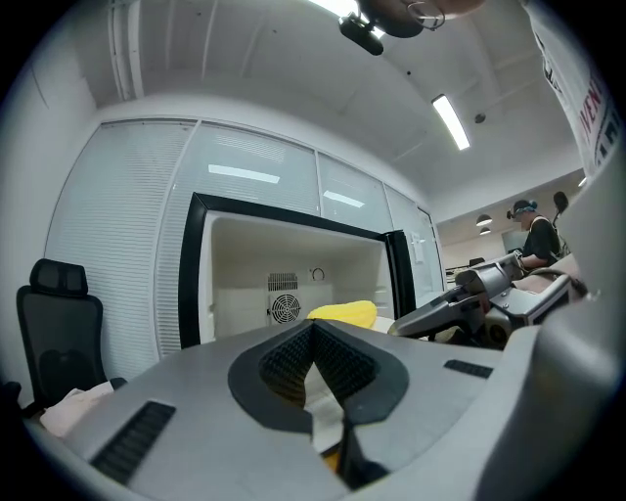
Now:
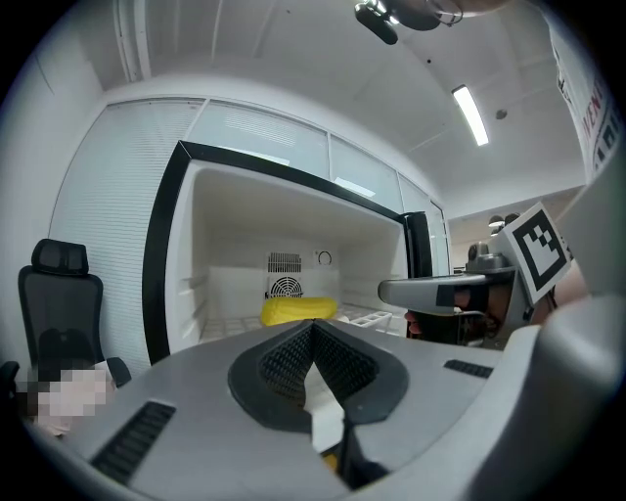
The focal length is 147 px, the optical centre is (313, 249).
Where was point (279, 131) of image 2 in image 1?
[268, 151]
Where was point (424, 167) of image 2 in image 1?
[409, 175]
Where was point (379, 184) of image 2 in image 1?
[366, 196]
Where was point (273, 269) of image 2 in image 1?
[273, 288]
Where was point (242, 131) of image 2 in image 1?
[233, 153]
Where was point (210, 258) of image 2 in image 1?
[219, 283]
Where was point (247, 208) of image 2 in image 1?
[252, 241]
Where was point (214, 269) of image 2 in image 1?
[222, 291]
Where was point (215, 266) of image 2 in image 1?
[223, 289]
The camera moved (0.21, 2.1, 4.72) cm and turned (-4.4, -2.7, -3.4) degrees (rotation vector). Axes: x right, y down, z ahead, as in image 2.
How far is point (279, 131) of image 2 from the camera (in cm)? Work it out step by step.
Same point in image 1: (268, 151)
Lens distortion: too large to triangulate
Estimated depth: about 94.0 cm
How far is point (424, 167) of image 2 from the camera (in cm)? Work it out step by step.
Same point in image 1: (409, 175)
Lens distortion: too large to triangulate
Estimated depth: about 224.4 cm
